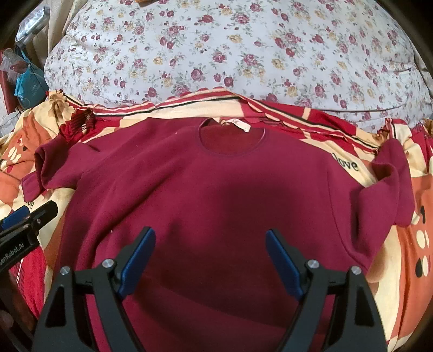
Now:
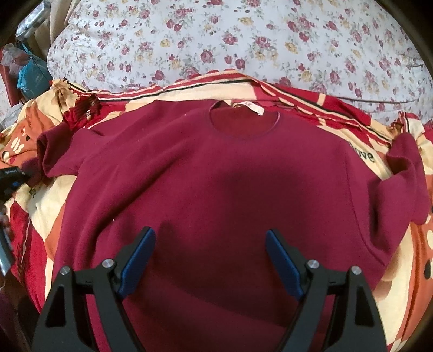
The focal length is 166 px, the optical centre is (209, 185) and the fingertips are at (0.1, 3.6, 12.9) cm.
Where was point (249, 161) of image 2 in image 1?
[235, 176]
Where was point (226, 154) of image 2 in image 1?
[215, 170]
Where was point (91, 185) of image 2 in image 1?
[89, 199]
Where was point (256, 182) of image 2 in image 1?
[242, 195]
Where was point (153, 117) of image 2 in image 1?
[146, 134]
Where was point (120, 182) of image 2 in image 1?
[118, 196]
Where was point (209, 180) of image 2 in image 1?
[199, 194]
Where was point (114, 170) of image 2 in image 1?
[111, 185]
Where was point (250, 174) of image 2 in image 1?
[236, 188]
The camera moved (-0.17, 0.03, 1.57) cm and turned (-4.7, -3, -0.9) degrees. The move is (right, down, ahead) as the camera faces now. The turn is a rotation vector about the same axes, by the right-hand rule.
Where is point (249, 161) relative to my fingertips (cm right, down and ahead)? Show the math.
In image 1: (235, 176)
Lens distortion: small
Corrected for the turn = (235, 176) rotated by (4.7, 3, 0.9) degrees = (244, 163)
Shift in x = 244 - 249 = -5 px, too small to triangulate
Depth by eye ≈ 16.3 cm
Right of the camera = (x - centre x) · depth / focal length = (249 - 209) · 16.3 / 166 = 3.9 cm
Down from the camera = (y - centre y) · depth / focal length = (161 - 185) · 16.3 / 166 = -2.4 cm
Offset = (right, down, depth) - fingertips = (3.9, -2.4, 16.3) - (0.1, 3.6, 12.9) = (3.8, -6.0, 3.4) cm
Between the fingers? no
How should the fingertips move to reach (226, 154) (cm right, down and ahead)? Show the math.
In image 1: (215, 170)
Lens distortion: small
Corrected for the turn = (215, 170) rotated by (4.7, 3, 0.9) degrees = (224, 156)
Shift in x = 224 - 226 = -2 px, too small to triangulate
Depth by eye ≈ 17.1 cm
Right of the camera = (x - centre x) · depth / focal length = (226 - 209) · 17.1 / 166 = 1.8 cm
Down from the camera = (y - centre y) · depth / focal length = (154 - 185) · 17.1 / 166 = -3.2 cm
Offset = (right, down, depth) - fingertips = (1.8, -3.2, 17.1) - (0.1, 3.6, 12.9) = (1.7, -6.8, 4.2) cm
Between the fingers? no
